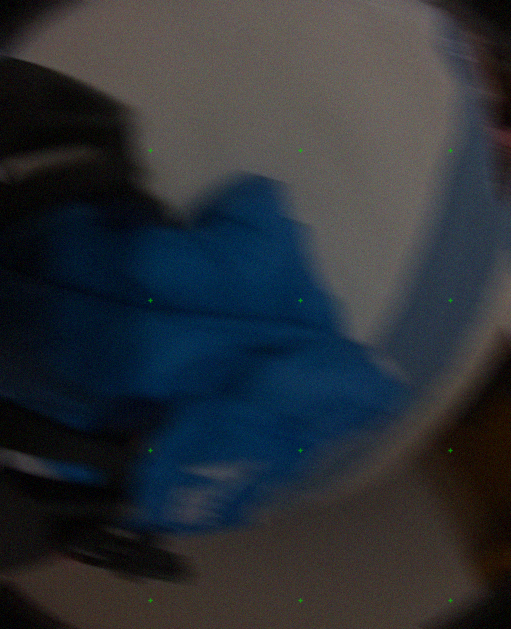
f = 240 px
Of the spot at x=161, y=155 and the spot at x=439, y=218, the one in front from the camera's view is the spot at x=161, y=155.
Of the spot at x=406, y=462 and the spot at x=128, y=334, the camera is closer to the spot at x=128, y=334.
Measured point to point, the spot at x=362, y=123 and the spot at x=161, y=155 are 11 cm apart.
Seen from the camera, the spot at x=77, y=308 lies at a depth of 7 cm.
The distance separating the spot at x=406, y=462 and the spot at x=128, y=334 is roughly 224 cm.
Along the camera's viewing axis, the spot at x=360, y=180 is 11 cm out.
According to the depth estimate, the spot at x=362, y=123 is 9 cm from the camera.
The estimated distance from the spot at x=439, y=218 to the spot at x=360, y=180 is 8 cm.
